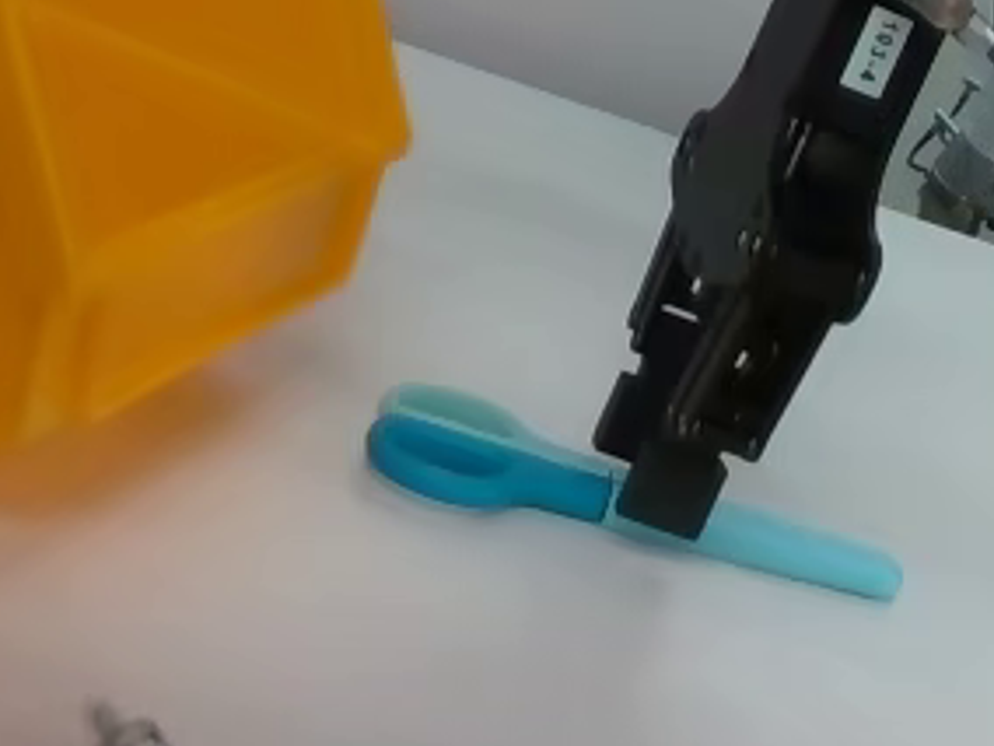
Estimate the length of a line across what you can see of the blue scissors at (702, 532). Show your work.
Actual span ≈ 12.1 cm
Opposite edges: (371, 422), (895, 597)
Apparent span = √((895 − 371)² + (597 − 422)²) = 552 px
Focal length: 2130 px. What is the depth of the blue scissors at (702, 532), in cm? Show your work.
Depth = focal length × actual span / apparent span = 2130 × 12.1 / 552 = 46.7 cm
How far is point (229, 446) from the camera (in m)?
0.449
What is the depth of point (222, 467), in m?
0.439
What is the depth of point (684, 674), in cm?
41.5
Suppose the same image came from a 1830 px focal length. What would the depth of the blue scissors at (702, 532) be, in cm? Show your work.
Depth = focal length × actual span / apparent span = 1830 × 12.1 / 552 = 40.1 cm
